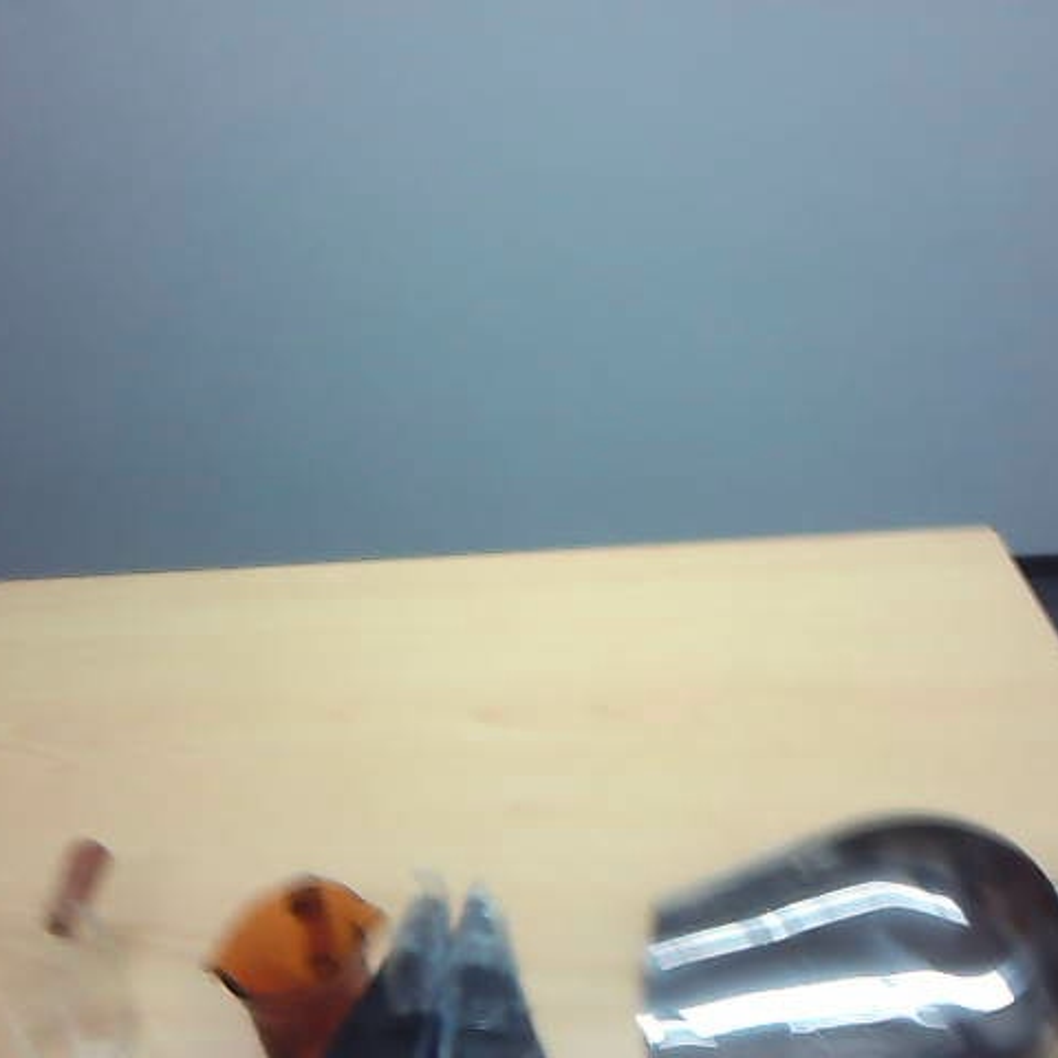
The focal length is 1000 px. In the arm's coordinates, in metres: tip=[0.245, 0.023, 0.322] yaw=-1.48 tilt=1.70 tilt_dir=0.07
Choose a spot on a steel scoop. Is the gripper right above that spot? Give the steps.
Steel scoop: pixel (893, 937)
Where the gripper would land: below the picture
Error right in the picture ≈ 0.114 m
Error up in the picture ≈ 0.237 m
Picture right, in the arm's axes = (cos(yaw), sin(yaw)) = (cos(-1.48), sin(-1.48)) = (0.091, -0.996)
Picture up, in the arm's axes = (-sin(yaw), cos(yaw)) = (0.996, 0.091)
Move = error right · picture right + error up · picture up = 0.114 · (0.091, -0.996) + 0.237 · (0.996, 0.091) = (0.246, -0.092) m
New position = tip + move = (0.245, 0.023) + (0.246, -0.092) = (0.491, -0.069) m
Distance to move = √(0.246² + (-0.092)²) = 0.263 m
Lined up (within 0.02 m)? 0.263 ≥ 0.02, so no
